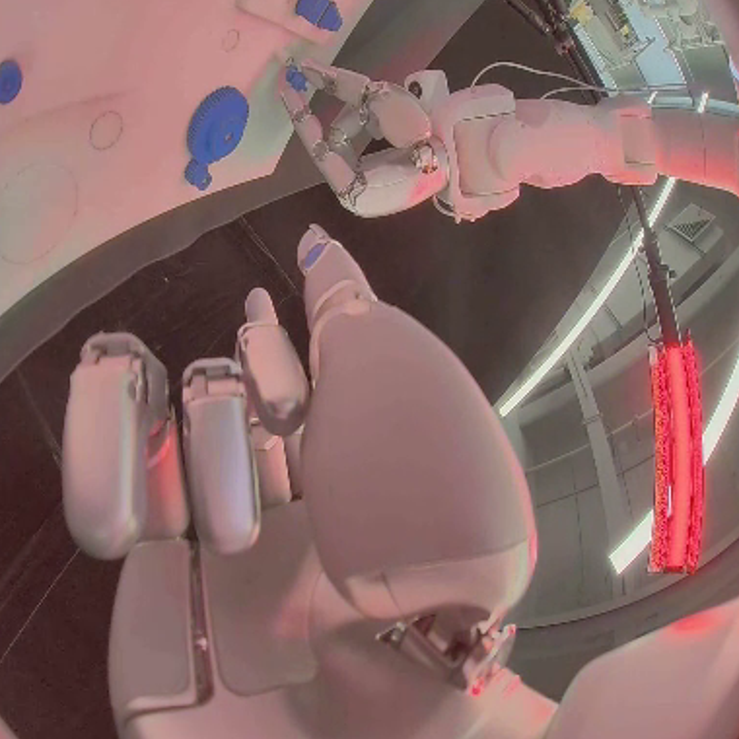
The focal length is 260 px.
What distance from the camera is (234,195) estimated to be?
0.949ft

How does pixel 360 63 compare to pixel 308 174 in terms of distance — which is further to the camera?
pixel 308 174

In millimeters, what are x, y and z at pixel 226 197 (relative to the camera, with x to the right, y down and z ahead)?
(-181, -177, 275)

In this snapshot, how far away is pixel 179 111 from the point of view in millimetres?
121

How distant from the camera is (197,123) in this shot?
13.8 cm

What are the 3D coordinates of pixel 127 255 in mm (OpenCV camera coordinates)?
(-235, -86, 176)

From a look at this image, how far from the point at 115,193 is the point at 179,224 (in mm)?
113

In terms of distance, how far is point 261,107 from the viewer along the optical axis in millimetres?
199

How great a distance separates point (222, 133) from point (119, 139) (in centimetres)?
8.8

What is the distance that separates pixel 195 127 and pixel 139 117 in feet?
0.168

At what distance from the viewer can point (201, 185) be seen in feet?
0.604

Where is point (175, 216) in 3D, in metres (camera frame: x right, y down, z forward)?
(-0.203, -0.128, 0.209)

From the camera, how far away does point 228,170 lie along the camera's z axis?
0.233m

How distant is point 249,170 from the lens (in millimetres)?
272

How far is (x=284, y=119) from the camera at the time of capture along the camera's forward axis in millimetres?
249

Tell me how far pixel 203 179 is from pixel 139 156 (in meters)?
0.069

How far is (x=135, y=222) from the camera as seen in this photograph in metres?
0.156

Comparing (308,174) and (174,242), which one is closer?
(174,242)

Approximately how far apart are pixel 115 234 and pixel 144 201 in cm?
3.5

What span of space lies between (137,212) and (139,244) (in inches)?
1.67
